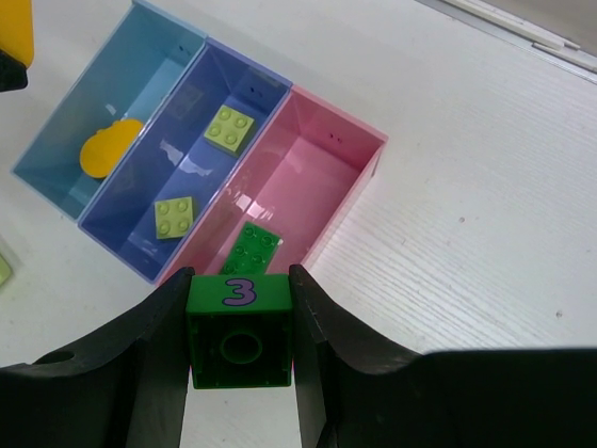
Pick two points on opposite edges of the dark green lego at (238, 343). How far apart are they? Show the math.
True size ≈ 3.4 cm
Endpoints: (238, 275), (238, 387)
Size in pixels = 387 - 275 = 112 px
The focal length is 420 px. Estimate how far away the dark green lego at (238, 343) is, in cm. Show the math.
Depth = focal length × true size / size in pixels = 420 × 3.4 / 112 = 12.8 cm
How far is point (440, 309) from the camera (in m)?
0.313
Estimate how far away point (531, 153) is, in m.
0.323
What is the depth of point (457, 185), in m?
0.327
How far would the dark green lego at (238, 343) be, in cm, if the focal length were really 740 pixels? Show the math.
Depth = focal length × true size / size in pixels = 740 × 3.4 / 112 = 22.5 cm
